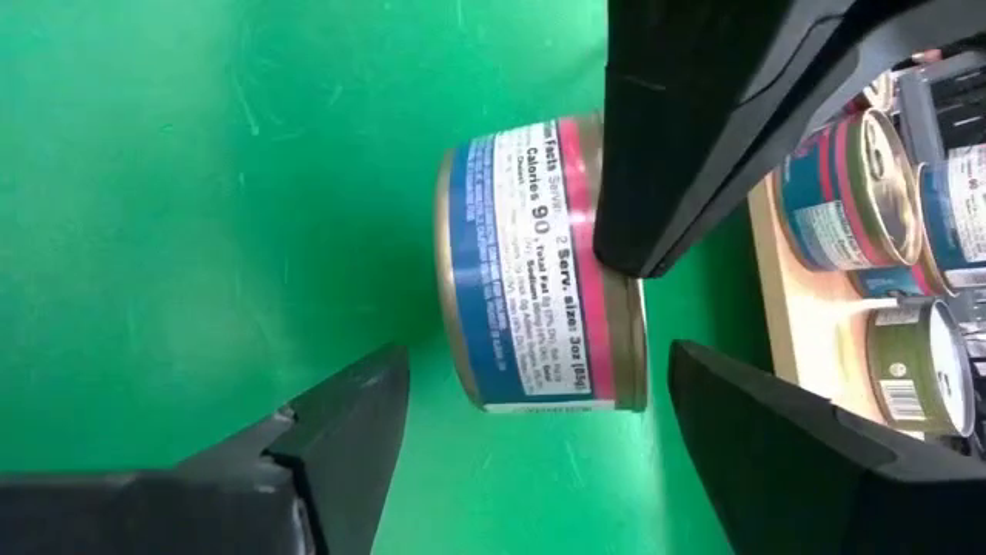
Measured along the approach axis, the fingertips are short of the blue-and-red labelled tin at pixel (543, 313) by 8 millimeters.
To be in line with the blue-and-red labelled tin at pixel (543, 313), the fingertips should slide 1 millimeter to the right.
